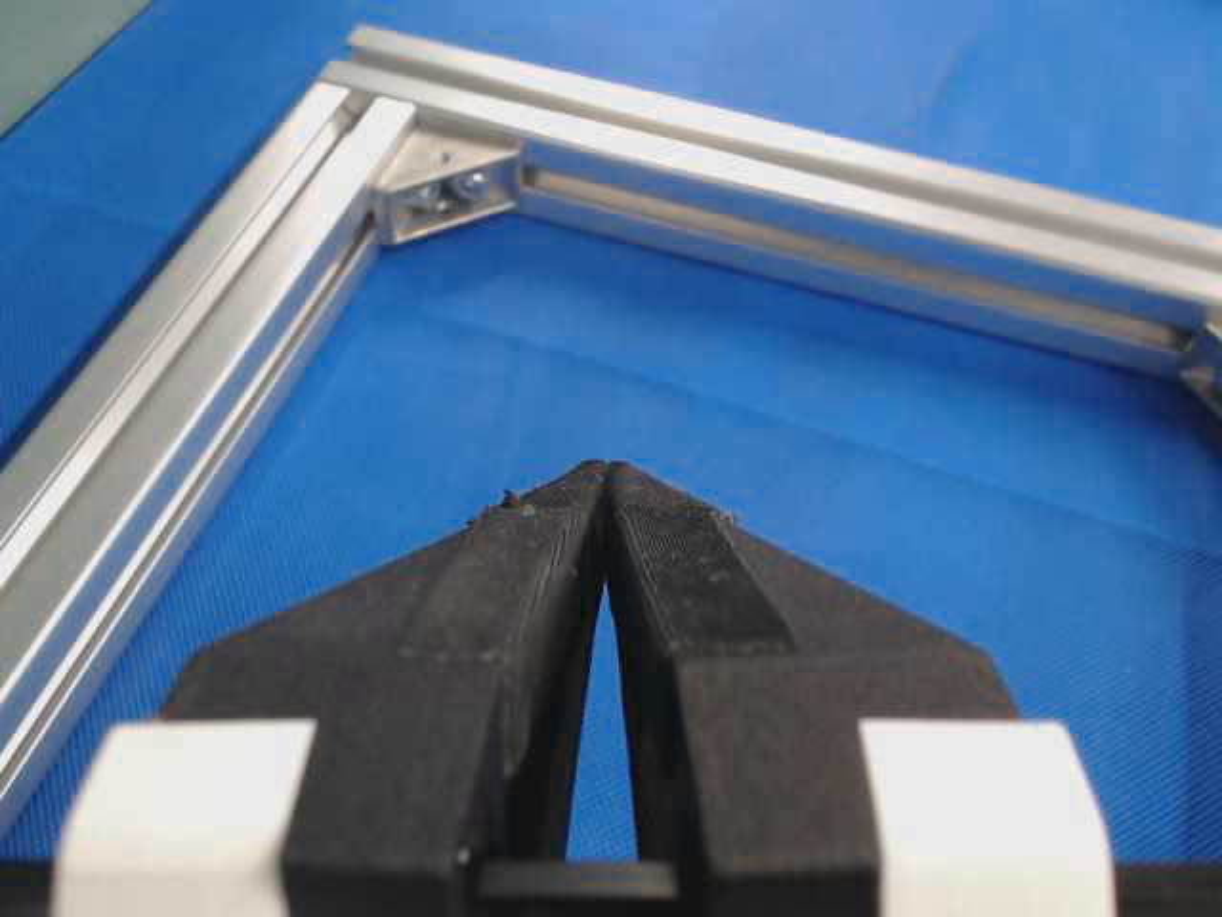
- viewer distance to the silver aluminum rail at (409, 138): 31.2 centimeters
